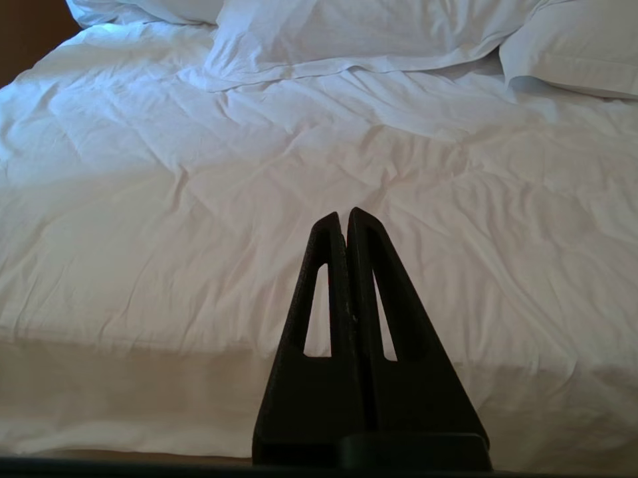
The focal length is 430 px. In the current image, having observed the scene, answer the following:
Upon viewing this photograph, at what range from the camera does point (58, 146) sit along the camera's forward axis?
2.433ft

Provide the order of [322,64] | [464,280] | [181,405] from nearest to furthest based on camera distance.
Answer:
[464,280] < [181,405] < [322,64]

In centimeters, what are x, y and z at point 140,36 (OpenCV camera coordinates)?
(-47.9, -54.4, 114.4)

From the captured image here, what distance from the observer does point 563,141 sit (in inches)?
29.56

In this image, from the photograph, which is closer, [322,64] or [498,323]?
[498,323]

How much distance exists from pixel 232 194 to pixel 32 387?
1.291 feet

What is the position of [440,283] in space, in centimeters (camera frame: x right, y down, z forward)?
(14.6, 5.4, 52.0)

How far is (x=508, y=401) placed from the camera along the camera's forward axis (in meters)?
0.491

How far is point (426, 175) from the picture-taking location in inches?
26.88

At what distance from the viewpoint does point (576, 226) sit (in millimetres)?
592

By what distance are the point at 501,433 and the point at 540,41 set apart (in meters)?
0.711

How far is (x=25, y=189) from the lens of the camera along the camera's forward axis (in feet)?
2.133

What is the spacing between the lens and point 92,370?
538 mm

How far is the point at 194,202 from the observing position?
633 millimetres

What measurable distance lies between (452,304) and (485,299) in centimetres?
4.1

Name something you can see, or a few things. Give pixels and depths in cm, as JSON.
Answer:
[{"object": "bed", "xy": [146, 200], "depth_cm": 63.6}]

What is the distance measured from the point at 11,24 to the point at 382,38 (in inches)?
69.26

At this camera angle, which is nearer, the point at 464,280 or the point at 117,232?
the point at 464,280
